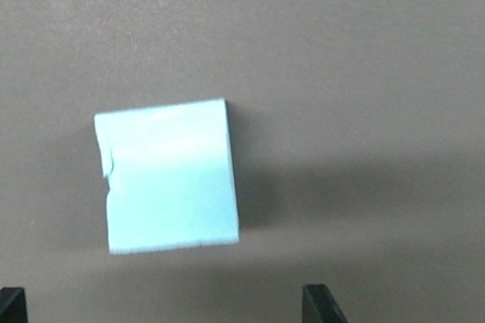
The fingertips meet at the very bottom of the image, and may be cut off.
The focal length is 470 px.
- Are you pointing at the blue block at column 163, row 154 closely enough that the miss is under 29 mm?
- no
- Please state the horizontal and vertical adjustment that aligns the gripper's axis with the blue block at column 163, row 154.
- left 0.4 cm, up 5.1 cm
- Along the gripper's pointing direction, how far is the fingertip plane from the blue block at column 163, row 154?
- approximately 5.1 cm
